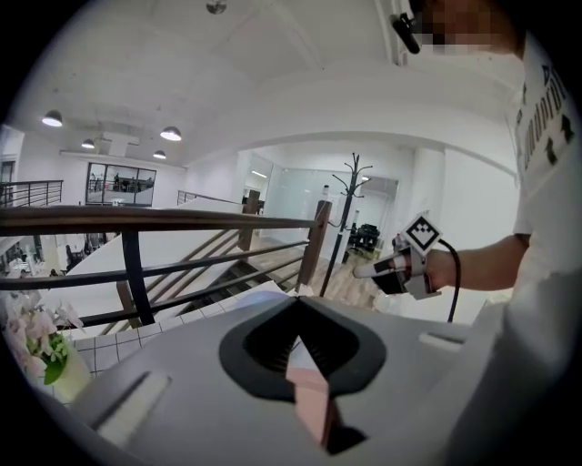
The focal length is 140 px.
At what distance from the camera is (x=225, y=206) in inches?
82.24

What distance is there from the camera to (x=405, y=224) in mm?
2277

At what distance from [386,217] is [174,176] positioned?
9.101 m

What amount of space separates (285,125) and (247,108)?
135.4 cm

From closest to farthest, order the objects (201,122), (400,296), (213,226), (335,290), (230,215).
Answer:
(213,226)
(230,215)
(400,296)
(335,290)
(201,122)

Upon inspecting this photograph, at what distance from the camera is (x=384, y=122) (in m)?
1.098

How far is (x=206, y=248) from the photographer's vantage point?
6.242 ft

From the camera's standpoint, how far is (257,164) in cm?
370.4

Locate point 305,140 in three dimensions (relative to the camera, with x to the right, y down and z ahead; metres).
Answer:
(0.176, -1.352, 1.826)

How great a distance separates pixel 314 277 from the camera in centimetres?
246.8

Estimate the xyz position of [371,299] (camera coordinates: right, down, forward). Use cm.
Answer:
(124.0, 109.9, 186.2)

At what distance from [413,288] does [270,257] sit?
2846 mm

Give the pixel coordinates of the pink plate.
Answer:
(311, 394)

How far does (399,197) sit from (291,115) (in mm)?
2723

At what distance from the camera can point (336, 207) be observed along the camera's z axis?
340.6cm

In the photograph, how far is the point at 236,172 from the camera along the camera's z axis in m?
3.013

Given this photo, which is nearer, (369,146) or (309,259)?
(309,259)

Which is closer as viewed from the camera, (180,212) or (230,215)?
(180,212)
